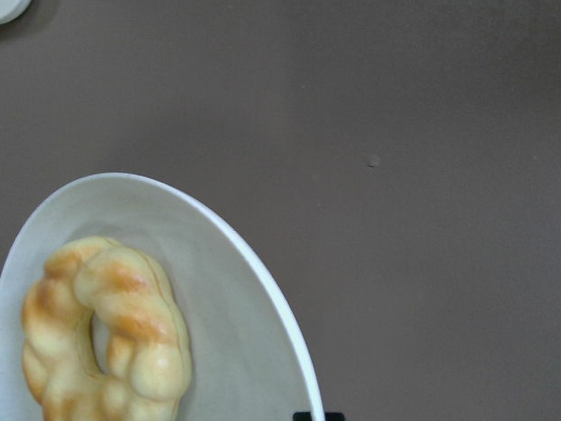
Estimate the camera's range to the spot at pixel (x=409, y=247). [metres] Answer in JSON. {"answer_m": 0.232}
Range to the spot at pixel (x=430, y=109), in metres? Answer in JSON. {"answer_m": 0.227}
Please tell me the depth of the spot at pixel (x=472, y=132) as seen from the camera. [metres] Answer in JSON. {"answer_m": 0.221}
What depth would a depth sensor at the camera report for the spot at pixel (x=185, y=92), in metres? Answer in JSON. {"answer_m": 0.276}
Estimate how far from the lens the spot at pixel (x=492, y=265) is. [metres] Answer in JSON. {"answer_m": 0.219}
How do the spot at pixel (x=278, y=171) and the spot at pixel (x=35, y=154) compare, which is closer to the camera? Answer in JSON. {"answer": "spot at pixel (x=278, y=171)"}
